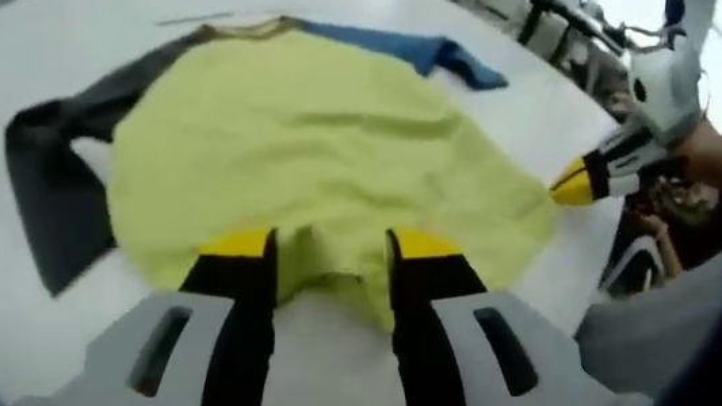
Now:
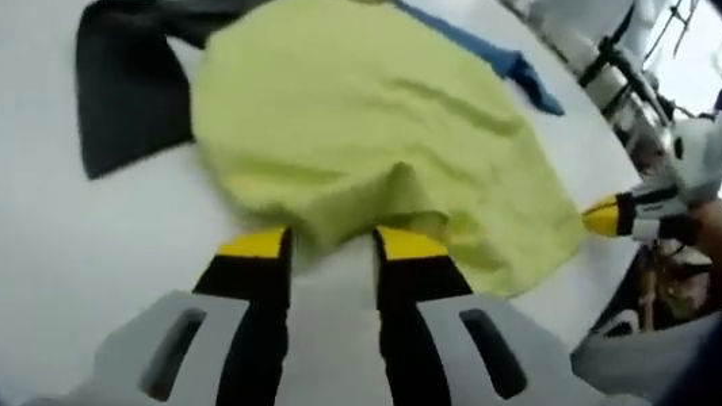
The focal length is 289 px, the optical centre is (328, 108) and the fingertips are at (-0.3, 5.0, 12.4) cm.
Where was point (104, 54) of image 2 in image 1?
[29, 172]
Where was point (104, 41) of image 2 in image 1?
[25, 159]
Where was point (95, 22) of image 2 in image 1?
[15, 140]
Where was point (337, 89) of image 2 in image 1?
[244, 148]
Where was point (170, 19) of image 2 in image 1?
[75, 120]
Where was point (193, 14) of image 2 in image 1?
[95, 107]
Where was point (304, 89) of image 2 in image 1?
[209, 160]
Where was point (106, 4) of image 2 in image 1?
[20, 121]
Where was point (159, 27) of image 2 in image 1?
[63, 135]
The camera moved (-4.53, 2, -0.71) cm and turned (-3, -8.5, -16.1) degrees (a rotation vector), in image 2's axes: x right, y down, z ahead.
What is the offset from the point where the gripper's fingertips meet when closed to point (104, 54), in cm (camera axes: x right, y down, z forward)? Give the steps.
In image 1: (29, 172)
Lens distortion: too large to triangulate
Depth by eye ≈ 16.8 cm
Right of the camera ≈ -17.1 cm
Down from the camera ≈ -4.1 cm
From the fingertips = (right, down, depth) - fingertips = (-17.1, -4.1, 16.8) - (-0.3, 5.0, 12.4) = (-16.8, -9.1, 4.4) cm
Between the fingers? no
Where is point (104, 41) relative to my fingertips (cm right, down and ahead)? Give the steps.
In image 1: (25, 159)
Lens distortion: too large to triangulate
Depth by eye ≈ 17.0 cm
Right of the camera ≈ -17.5 cm
Down from the camera ≈ -5.2 cm
From the fingertips = (right, down, depth) - fingertips = (-17.5, -5.2, 17.0) - (-0.3, 5.0, 12.4) = (-17.2, -10.2, 4.6) cm
Between the fingers? no
